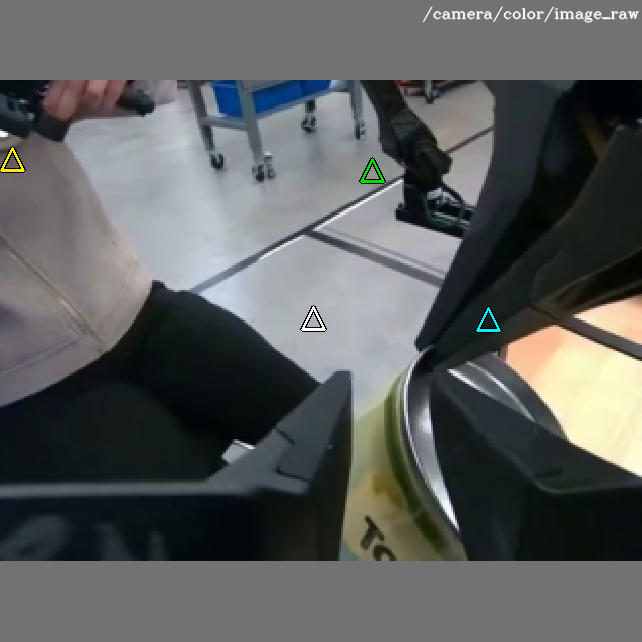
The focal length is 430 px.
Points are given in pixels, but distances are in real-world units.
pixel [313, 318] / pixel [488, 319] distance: 171 cm
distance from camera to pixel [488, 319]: 11 cm
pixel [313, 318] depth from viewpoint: 182 cm
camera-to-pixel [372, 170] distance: 293 cm
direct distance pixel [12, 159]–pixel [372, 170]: 262 cm
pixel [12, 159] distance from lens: 56 cm
